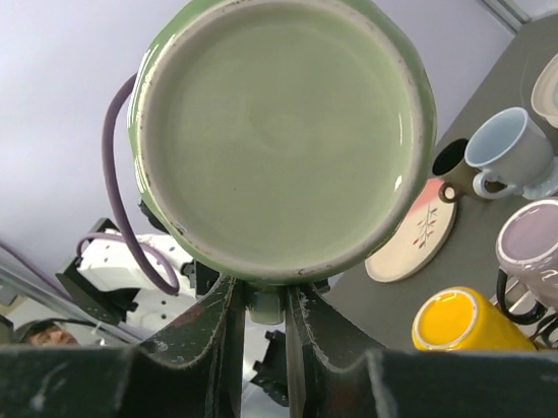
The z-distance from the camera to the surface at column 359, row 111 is 10 cm.
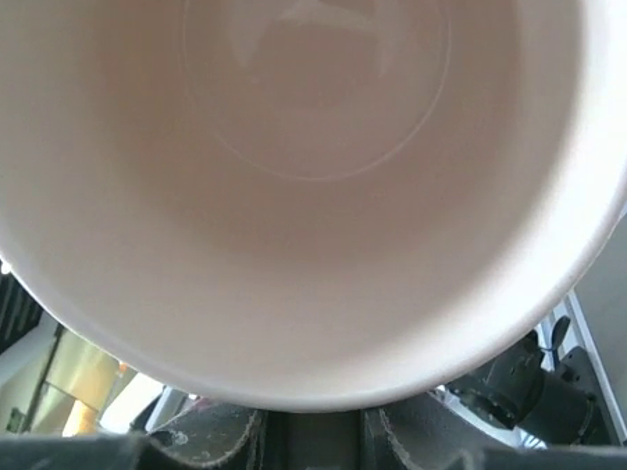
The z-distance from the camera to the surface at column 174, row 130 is 12 cm.
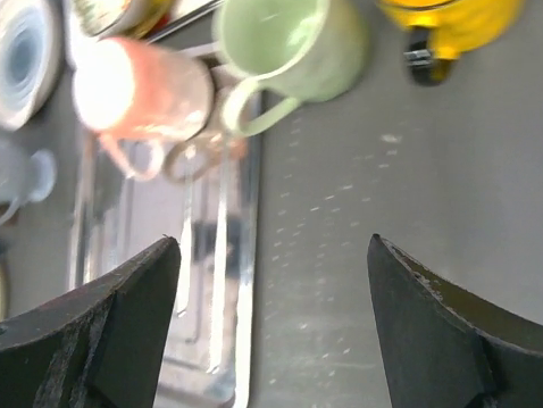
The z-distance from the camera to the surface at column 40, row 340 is 7 cm.
